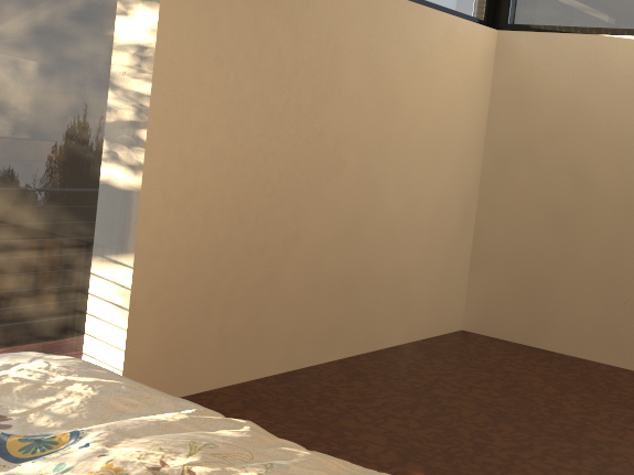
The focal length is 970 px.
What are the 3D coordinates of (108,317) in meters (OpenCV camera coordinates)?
(-0.83, 0.32, 3.95)

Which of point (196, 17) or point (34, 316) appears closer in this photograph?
point (34, 316)

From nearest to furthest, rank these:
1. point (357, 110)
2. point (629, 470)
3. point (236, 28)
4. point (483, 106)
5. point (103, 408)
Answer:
1. point (103, 408)
2. point (629, 470)
3. point (236, 28)
4. point (357, 110)
5. point (483, 106)

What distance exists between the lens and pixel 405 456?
3.84 m

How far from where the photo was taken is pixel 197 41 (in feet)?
13.3

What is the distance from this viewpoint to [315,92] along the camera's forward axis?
15.6ft

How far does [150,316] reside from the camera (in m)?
4.09

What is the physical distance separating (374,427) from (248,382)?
2.45 feet

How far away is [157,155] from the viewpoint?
13.0ft

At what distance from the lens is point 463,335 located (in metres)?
6.26

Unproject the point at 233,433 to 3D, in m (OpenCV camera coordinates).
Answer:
(-0.17, 0.40, 2.02)

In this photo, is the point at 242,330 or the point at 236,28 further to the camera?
the point at 242,330

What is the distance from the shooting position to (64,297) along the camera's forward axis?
3752 millimetres

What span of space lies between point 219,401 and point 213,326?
13.1 inches

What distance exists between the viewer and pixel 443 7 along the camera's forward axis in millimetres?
5782

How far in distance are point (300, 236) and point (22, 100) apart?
1.74 meters

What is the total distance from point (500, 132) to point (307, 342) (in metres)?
2.10

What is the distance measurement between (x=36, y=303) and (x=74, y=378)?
1443 mm

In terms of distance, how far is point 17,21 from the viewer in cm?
338

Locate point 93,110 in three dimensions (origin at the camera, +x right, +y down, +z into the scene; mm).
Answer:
(-845, -481, 3709)

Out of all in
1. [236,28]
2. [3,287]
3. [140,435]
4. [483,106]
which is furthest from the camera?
[483,106]

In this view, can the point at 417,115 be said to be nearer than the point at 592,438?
No

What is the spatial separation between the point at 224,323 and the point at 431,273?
74.2 inches
